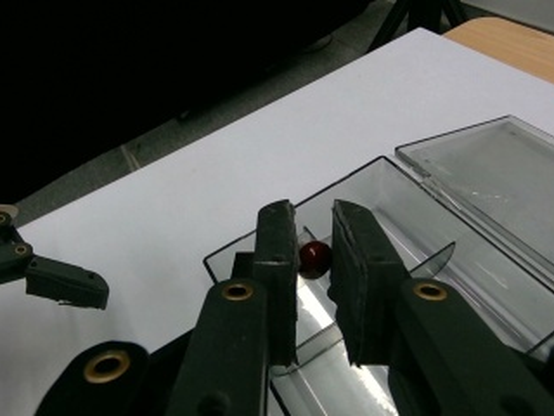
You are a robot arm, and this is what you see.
How far is the point at column 371, row 141 from where the picture was taken?
A: 433 millimetres
B: 299 millimetres
B: 299 millimetres
Length of the straight line joining the point at column 485, row 208 and the point at column 553, row 146?
A: 113 millimetres
B: 192 millimetres
A: 113 millimetres
what depth is the point at column 501, row 175 at
A: 152 millimetres
B: 106 millimetres
C: 74 millimetres
D: 219 millimetres
D: 219 millimetres
In this picture, how far from the camera is the point at column 553, row 146?
A: 255 millimetres
B: 55 millimetres
C: 118 millimetres
A: 255 millimetres
